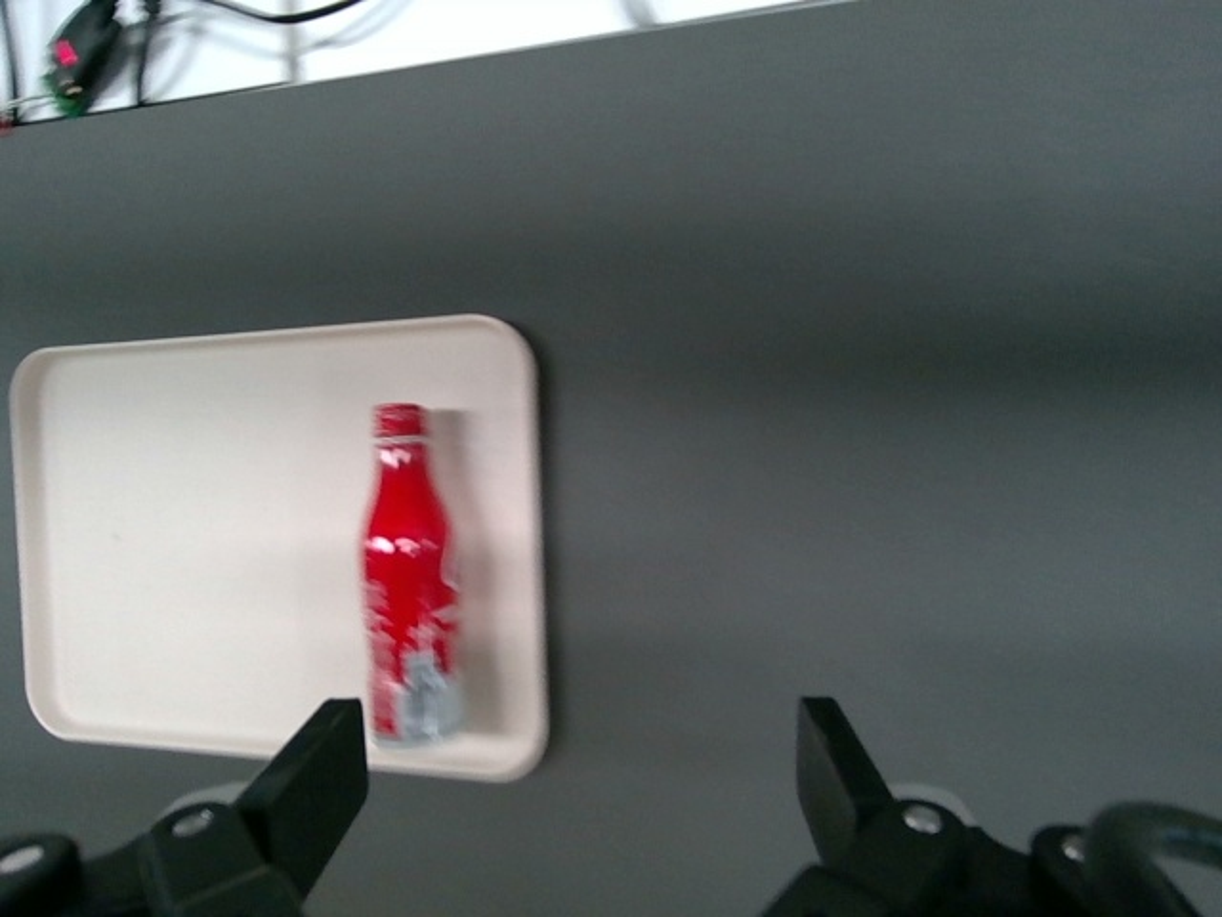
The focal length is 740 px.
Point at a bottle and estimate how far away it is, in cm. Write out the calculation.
Pixel: (411, 574)
Edge pixels: (400, 405), (420, 742)
Span in pixels = √((420 − 400)² + (742 − 405)²) = 338 px
Real span ≈ 19.2 cm
Distance = focal length × real span ÷ span in pixels = 740 × 19.2 ÷ 338 = 42.0 cm
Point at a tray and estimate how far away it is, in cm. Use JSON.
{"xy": [172, 516], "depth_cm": 48.8}
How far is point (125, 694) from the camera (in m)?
0.50
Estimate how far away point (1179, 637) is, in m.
0.36
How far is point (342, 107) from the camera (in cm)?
46.4
